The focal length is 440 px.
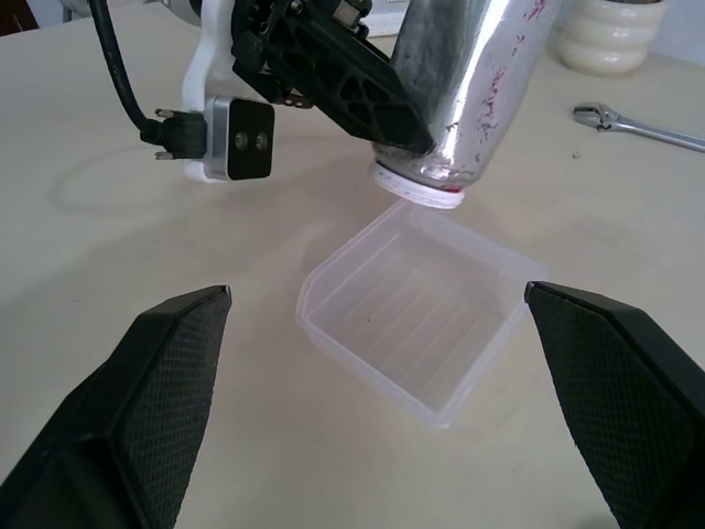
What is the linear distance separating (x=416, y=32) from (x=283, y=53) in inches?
2.13

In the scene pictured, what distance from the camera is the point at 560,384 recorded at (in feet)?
0.290

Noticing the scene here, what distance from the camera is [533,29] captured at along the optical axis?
171 mm

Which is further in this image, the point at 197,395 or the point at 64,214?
the point at 64,214

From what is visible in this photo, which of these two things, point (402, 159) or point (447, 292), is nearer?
point (402, 159)

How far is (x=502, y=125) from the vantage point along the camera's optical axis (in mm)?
191

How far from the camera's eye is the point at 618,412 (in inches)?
2.71

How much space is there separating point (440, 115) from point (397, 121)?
0.71 inches

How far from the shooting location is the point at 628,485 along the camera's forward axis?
6.7 centimetres

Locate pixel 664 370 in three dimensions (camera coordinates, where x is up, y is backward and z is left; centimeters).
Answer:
(-1.5, -6.2, -4.6)

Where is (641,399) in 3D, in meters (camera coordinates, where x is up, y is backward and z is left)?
(-0.020, -0.064, -0.044)

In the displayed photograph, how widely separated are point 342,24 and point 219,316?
0.424 feet

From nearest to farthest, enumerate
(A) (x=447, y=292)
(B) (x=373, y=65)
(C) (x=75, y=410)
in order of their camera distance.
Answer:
(C) (x=75, y=410)
(B) (x=373, y=65)
(A) (x=447, y=292)

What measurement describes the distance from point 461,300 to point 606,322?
211 millimetres

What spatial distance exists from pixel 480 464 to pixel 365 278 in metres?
0.135

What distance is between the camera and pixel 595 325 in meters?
0.075

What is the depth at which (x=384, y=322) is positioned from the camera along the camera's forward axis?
270mm

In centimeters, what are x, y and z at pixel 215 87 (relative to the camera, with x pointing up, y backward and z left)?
(8.6, -20.7, 6.3)

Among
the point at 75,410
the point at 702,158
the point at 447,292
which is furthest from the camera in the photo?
the point at 702,158

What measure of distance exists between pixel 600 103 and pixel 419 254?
13.13 inches

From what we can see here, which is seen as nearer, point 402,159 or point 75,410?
point 75,410

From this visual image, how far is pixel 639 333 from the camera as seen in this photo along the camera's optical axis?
0.069m

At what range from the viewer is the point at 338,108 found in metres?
0.180
